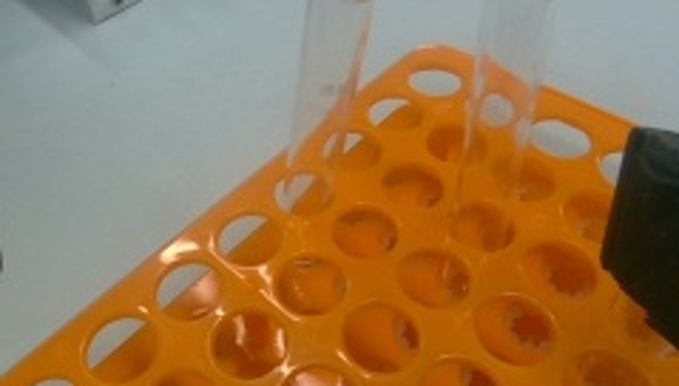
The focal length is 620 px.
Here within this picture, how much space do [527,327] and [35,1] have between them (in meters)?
0.32

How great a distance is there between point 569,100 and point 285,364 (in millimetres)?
127

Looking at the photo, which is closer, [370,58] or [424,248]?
[424,248]

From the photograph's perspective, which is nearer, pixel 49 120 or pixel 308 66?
pixel 308 66

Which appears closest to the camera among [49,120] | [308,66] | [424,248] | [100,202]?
[308,66]

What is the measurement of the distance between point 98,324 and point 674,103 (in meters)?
0.25

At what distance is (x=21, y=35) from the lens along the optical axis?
314 mm

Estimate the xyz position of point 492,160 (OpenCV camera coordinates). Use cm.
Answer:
(3.7, -0.8, 15.9)

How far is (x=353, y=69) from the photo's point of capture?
0.14 meters

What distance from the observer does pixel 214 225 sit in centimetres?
17.3

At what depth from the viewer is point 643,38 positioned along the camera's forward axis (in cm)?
31.2

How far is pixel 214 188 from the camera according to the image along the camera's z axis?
0.25 metres

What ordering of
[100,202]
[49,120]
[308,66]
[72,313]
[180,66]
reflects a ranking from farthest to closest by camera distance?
[180,66]
[49,120]
[100,202]
[72,313]
[308,66]

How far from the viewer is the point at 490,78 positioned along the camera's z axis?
0.14 m

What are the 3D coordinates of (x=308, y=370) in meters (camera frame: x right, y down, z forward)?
(-0.008, 0.041, 0.148)

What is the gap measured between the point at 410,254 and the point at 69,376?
9.1 cm

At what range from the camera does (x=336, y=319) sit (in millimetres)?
155

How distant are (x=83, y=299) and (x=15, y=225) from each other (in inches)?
1.93

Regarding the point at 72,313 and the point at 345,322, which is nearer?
the point at 345,322

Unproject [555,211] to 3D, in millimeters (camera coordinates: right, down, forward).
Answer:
(58, 5, 179)

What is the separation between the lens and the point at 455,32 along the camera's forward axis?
0.32 m

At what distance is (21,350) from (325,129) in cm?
13.0

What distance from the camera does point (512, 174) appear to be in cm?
16.3
